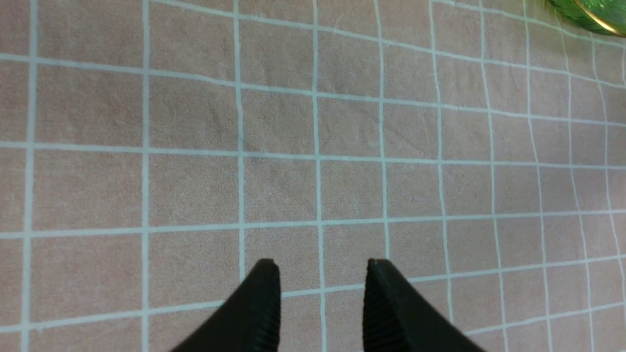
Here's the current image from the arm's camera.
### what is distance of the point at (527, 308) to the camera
35.4 cm

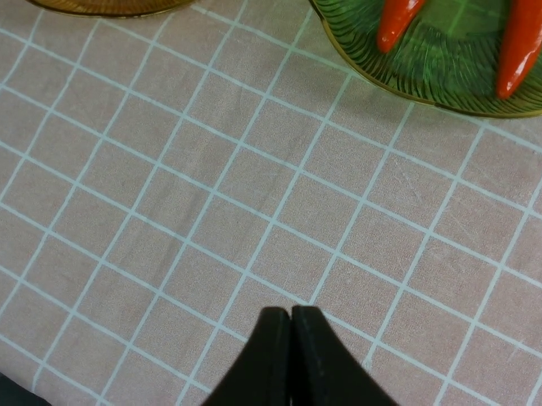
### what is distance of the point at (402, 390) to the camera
32.5 cm

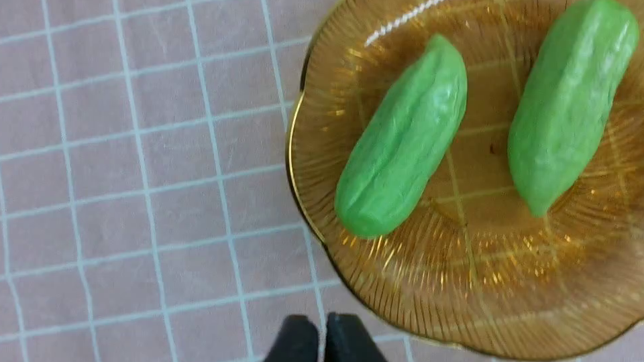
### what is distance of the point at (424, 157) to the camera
32.2 cm

